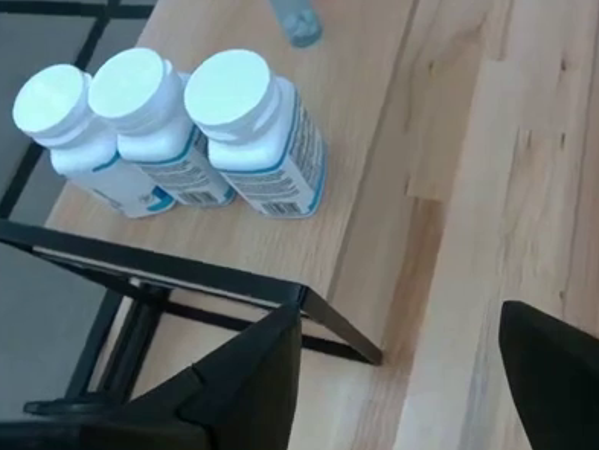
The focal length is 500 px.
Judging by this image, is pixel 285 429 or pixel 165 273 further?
pixel 165 273

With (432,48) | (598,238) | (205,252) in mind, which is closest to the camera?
(205,252)

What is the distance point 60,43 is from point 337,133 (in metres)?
1.973

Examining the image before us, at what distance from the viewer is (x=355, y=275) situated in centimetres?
40.5

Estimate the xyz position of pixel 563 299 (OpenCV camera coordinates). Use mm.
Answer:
(194, 55, 343)

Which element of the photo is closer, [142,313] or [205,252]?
[205,252]

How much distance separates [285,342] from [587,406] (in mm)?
50

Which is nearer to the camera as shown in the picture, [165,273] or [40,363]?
[165,273]

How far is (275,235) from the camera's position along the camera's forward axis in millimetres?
272

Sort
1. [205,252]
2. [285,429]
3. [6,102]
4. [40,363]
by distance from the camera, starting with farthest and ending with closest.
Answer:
[6,102], [40,363], [205,252], [285,429]

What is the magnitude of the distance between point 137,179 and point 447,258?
9.37 inches

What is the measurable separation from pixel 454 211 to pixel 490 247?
0.043 m

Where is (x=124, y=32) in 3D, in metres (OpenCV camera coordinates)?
(-0.617, -0.682, 1.848)

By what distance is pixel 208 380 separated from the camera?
70 millimetres

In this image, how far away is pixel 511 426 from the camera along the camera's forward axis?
0.322 meters

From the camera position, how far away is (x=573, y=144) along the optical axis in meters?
0.387

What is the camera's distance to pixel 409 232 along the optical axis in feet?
1.327

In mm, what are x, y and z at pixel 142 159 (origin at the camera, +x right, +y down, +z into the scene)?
(-74, -31, 247)

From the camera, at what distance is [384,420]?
1.157ft

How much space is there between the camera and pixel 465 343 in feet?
1.162

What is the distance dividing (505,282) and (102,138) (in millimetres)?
288

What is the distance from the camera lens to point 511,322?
0.309ft

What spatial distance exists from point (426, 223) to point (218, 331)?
19.8 centimetres
